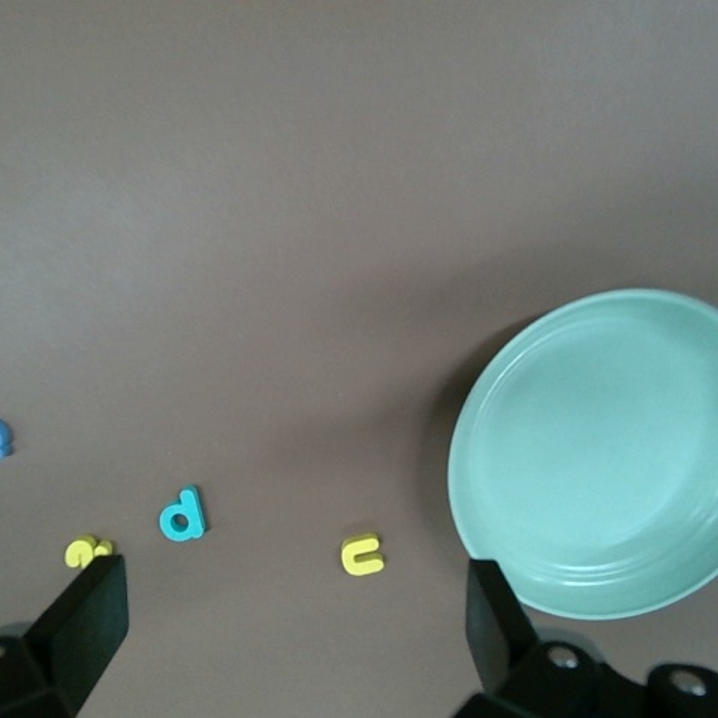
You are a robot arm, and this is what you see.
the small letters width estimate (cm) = 2.7
